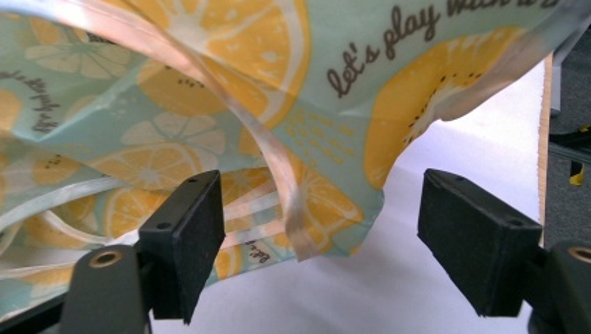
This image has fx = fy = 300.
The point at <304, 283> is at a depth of 6.1 inches.
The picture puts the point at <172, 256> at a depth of 2.6 inches.
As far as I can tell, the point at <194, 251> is 3.0 inches from the camera.
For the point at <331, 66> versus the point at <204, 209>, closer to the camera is the point at <331, 66>.
